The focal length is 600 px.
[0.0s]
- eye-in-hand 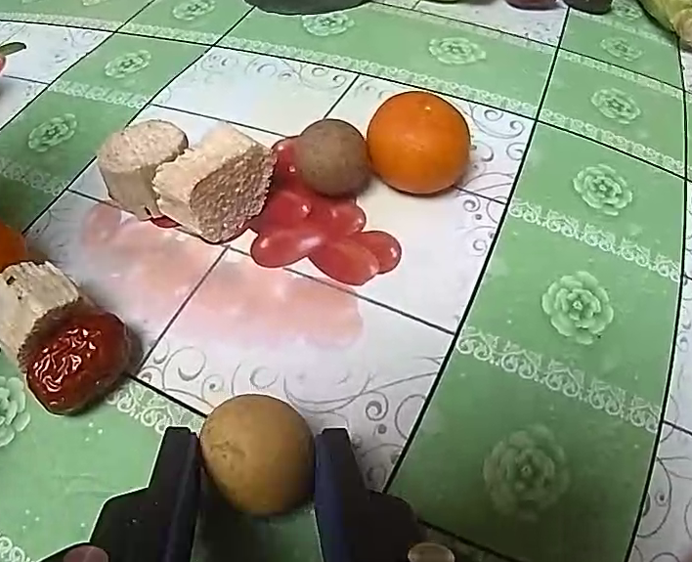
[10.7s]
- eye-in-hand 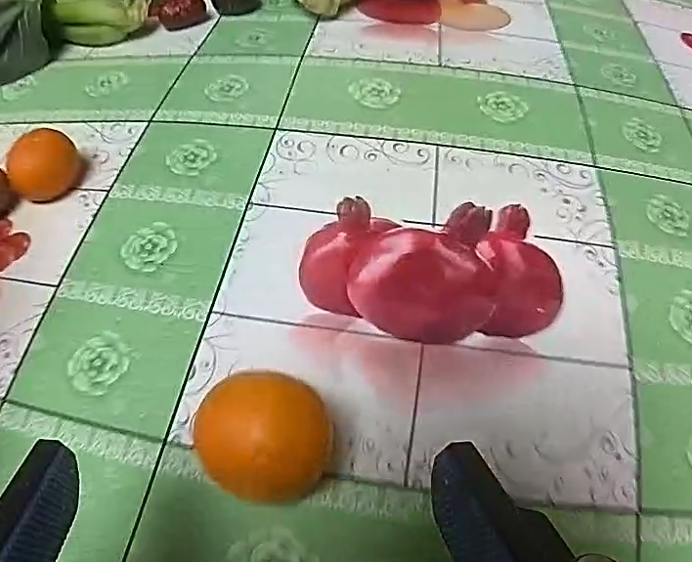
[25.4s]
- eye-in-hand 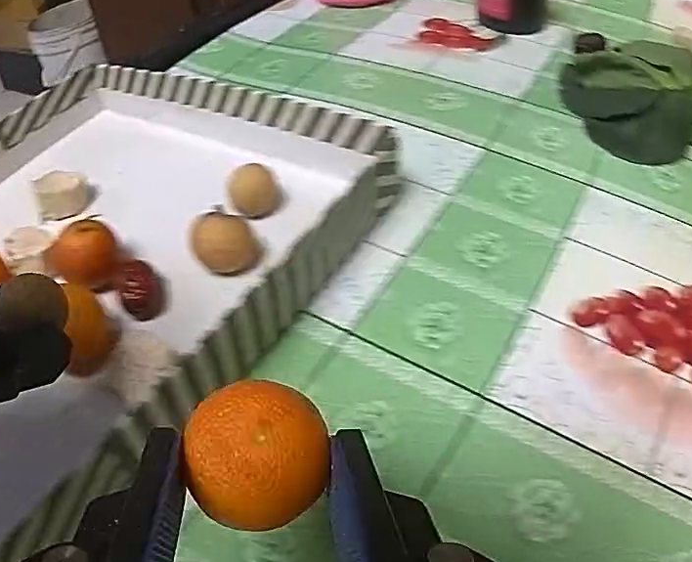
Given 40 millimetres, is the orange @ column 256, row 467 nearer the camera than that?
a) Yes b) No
b)
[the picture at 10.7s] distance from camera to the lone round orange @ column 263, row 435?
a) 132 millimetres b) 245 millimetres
a)
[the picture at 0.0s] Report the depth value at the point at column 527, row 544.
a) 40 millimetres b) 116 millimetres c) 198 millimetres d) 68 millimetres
b)
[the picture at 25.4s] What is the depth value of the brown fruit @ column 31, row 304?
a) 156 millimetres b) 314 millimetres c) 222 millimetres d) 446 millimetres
a)
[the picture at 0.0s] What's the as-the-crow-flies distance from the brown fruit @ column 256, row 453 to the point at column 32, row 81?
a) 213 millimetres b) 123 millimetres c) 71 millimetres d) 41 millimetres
a)
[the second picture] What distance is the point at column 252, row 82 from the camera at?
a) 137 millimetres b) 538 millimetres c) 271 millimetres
c)
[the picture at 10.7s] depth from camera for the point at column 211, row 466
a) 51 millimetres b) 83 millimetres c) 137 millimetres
c)
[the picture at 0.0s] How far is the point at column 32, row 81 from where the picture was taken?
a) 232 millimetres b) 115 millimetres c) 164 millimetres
a)
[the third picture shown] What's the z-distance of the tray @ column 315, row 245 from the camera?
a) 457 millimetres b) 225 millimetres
b)
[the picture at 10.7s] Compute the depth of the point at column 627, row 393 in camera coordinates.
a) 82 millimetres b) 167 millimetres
b)
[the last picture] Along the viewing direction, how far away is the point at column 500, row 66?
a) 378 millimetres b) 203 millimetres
a)
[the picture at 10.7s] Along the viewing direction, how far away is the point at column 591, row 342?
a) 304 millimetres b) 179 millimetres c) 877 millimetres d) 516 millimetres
b)
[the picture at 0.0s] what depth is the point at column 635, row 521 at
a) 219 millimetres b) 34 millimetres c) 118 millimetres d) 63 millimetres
c)
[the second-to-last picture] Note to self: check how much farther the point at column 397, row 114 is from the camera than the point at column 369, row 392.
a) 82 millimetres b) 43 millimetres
a)
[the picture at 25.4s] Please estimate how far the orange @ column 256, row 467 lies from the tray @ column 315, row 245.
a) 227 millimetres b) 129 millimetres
b)
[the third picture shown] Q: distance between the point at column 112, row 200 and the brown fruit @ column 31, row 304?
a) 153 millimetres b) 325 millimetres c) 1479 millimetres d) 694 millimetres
a)
